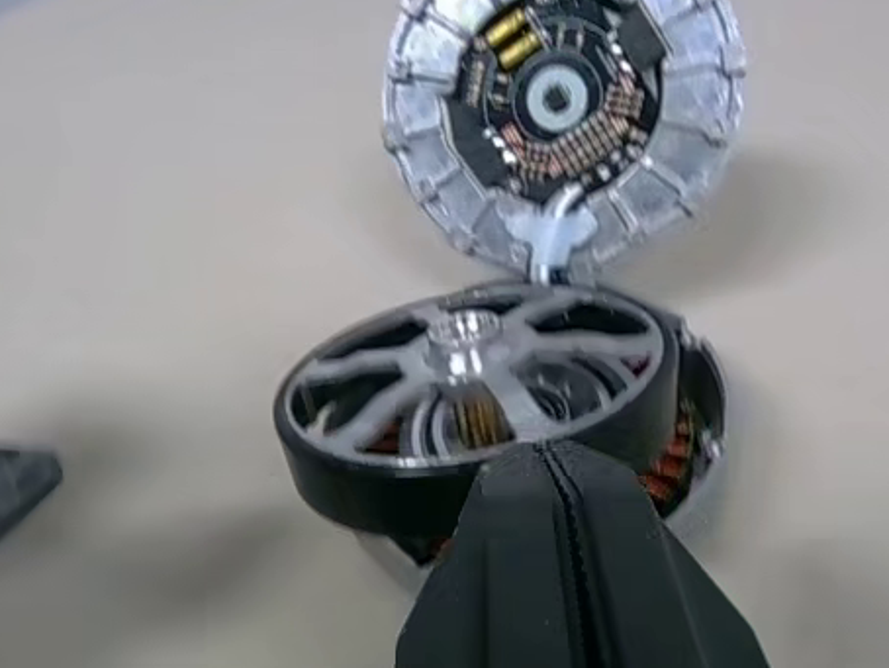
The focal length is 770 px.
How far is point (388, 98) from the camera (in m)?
0.20
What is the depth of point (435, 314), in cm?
18.0
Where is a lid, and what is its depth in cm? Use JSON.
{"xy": [564, 77], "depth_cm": 19.3}
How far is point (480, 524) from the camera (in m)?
0.07
